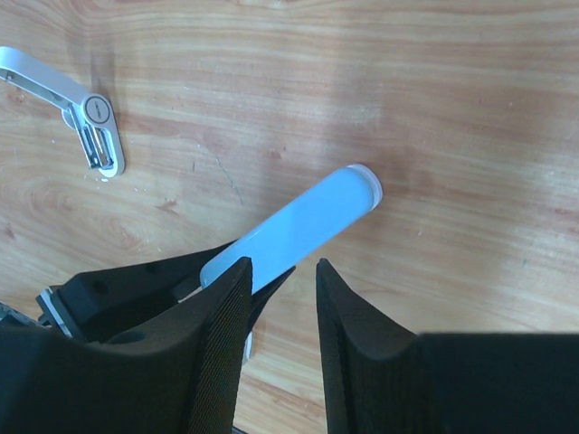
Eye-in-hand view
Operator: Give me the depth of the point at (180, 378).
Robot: About 2.4 inches.
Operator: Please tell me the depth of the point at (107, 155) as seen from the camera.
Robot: About 12.5 inches.
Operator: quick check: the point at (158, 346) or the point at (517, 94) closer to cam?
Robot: The point at (158, 346).
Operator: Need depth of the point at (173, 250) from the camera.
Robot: About 13.0 inches.
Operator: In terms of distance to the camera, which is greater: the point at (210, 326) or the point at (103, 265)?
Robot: The point at (103, 265).
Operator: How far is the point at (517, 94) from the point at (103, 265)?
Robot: About 14.5 inches.
